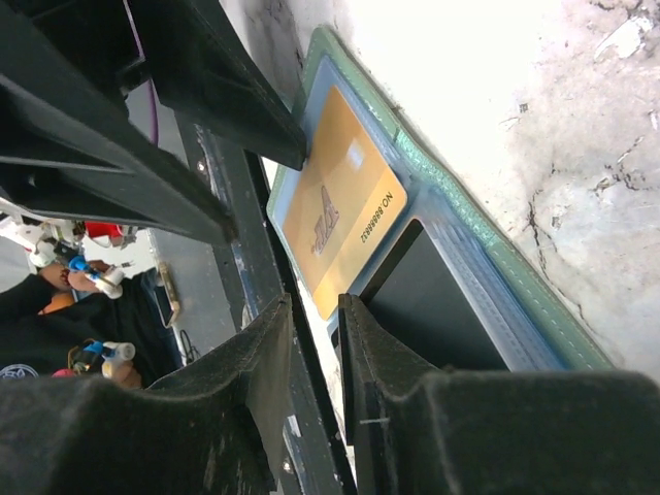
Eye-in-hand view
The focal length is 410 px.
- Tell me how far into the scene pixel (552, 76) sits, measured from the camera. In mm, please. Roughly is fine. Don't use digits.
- eighty-five millimetres
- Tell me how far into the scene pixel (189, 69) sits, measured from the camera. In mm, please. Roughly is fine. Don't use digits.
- one hundred fifty-three millimetres
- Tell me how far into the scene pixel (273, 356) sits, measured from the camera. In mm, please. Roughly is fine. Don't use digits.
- one hundred ten millimetres
